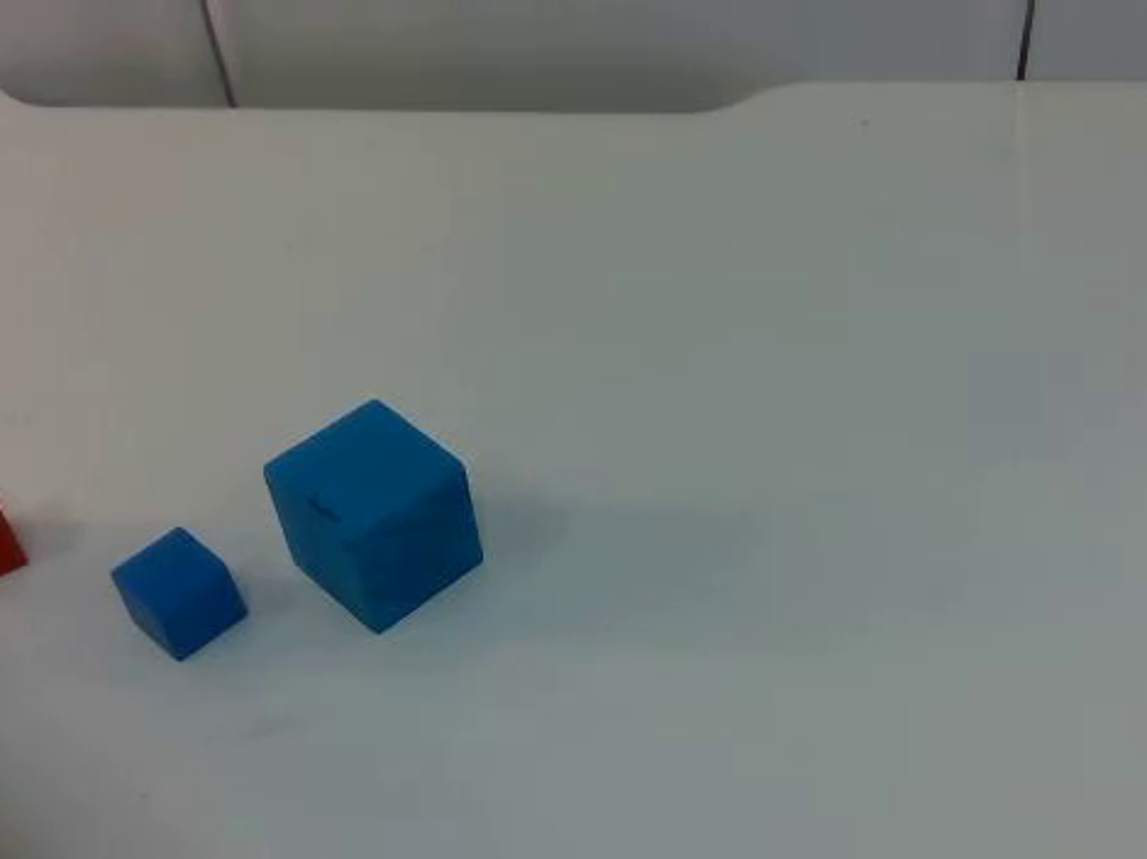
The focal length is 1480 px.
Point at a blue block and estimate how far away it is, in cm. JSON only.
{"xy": [369, 494], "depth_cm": 48.8}
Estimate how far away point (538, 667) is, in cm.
50.0
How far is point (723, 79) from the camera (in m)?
0.745
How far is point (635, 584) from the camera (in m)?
0.522
